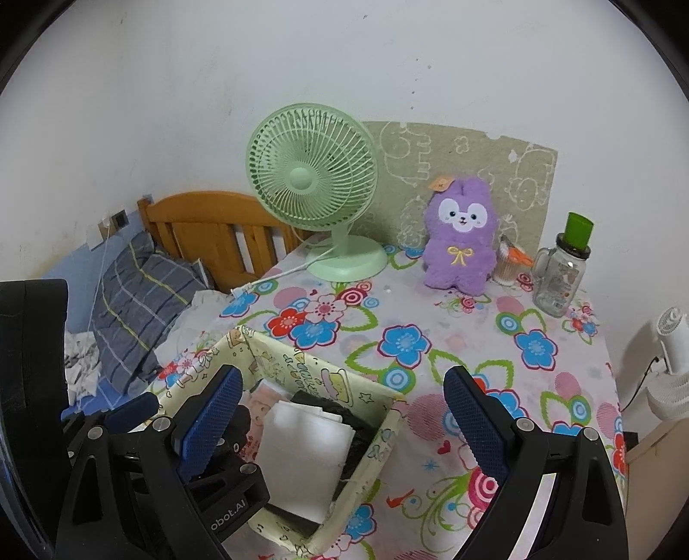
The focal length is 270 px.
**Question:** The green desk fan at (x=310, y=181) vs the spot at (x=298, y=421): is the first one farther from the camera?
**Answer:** yes

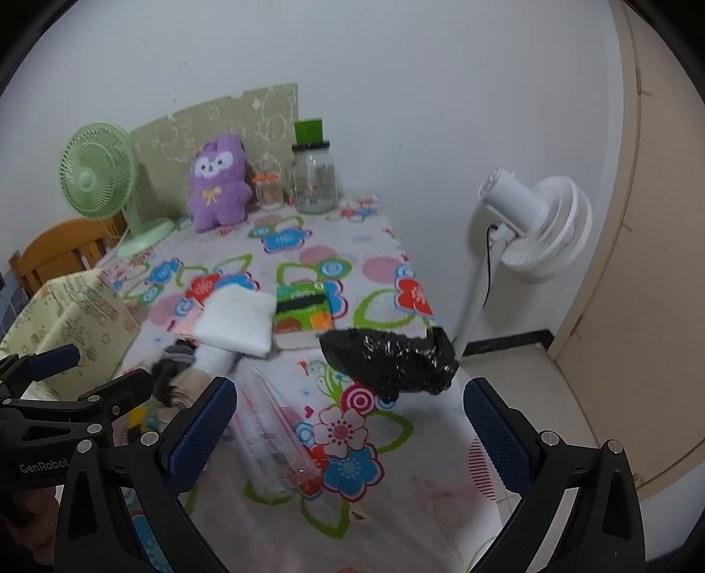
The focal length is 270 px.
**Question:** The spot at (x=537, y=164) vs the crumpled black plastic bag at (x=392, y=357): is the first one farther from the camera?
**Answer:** yes

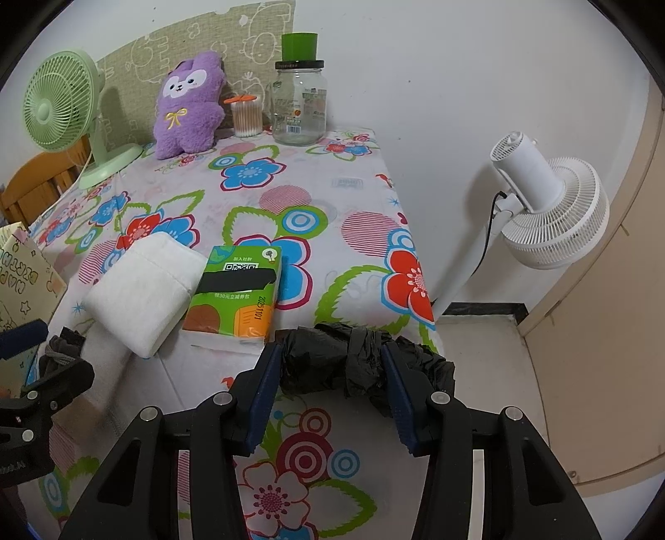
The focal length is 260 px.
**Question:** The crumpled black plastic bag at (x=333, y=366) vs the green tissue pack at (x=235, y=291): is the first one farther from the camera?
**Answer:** no

